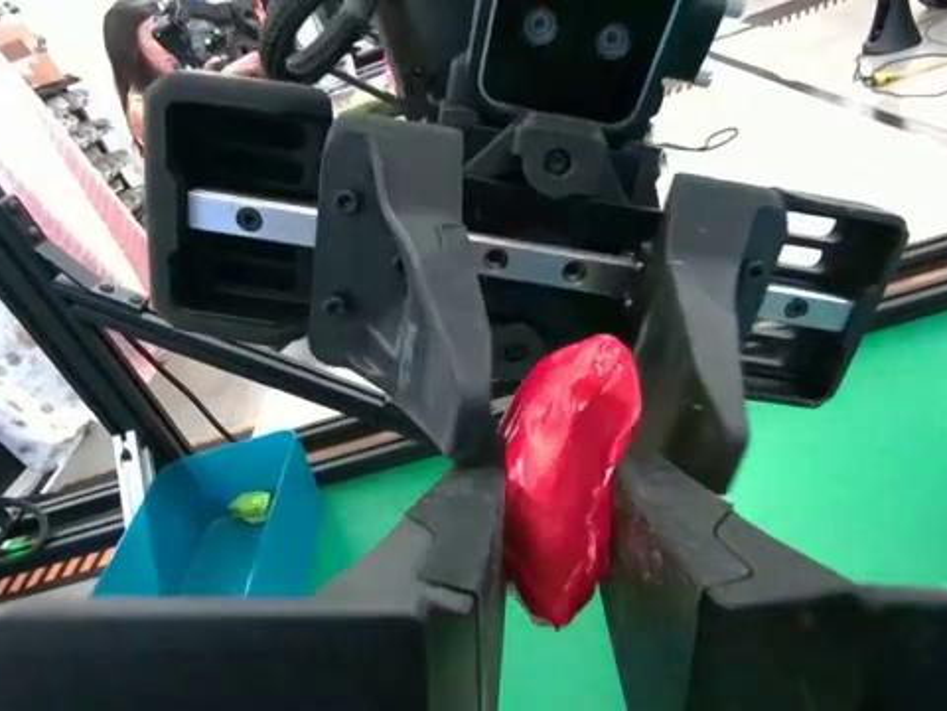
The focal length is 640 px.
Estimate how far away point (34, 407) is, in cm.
230.6
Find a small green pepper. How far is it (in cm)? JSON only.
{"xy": [251, 504], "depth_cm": 51.4}
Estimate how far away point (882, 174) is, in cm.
238.4
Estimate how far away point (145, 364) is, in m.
0.503
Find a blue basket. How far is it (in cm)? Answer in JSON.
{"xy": [190, 552], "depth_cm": 50.7}
